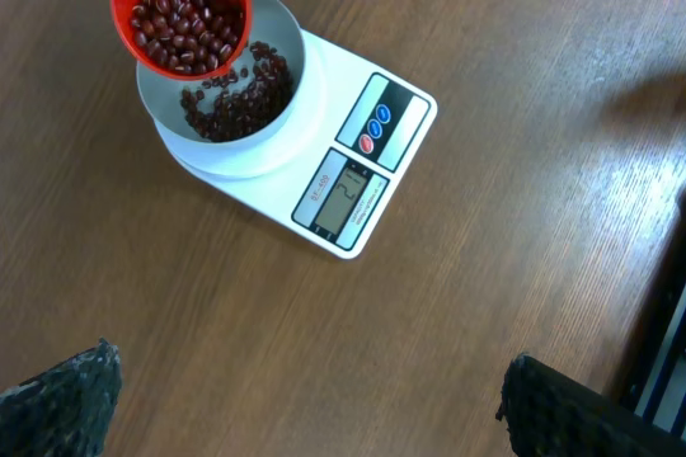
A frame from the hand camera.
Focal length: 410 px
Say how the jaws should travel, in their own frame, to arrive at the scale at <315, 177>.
0.2 cm left, then 3.7 cm down, then 24.7 cm forward

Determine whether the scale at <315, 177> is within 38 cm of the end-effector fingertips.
yes

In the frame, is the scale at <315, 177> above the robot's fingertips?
yes

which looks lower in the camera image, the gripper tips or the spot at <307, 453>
the spot at <307, 453>

